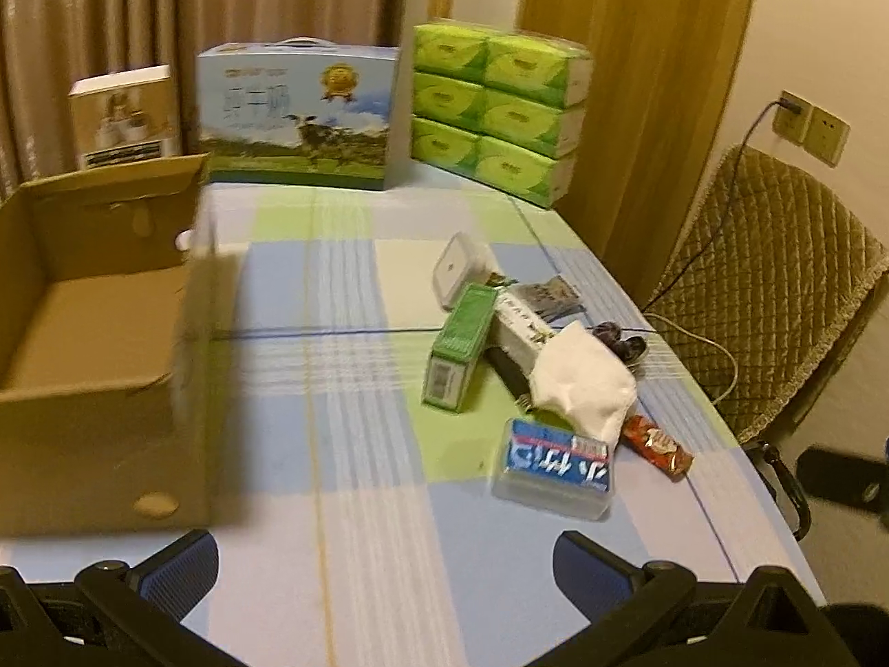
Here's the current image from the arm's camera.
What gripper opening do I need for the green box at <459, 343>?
3.5 centimeters, roughly.
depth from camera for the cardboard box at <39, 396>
Looks like 20.4 centimeters.
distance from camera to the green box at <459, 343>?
The depth is 38.0 centimeters.
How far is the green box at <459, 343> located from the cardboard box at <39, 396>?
Approximately 28.5 centimeters.
